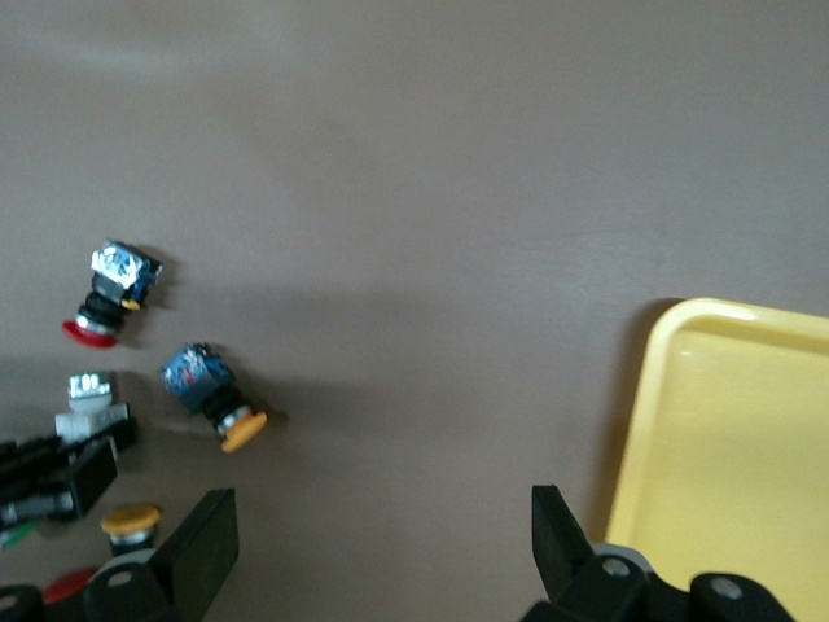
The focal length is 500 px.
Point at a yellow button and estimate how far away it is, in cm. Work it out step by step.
Location: (246, 428)
Endpoints: (223, 448), (263, 413)
Size in pixels = √((263 − 223)² + (448 − 413)²) = 53 px
Actual size ≈ 3.6 cm
Depth = focal length × actual size / size in pixels = 500 × 3.6 / 53 = 34.0 cm
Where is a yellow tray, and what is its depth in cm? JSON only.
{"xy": [723, 486], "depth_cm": 36.4}
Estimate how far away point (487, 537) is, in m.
0.380
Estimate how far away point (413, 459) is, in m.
0.382
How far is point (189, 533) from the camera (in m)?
0.121
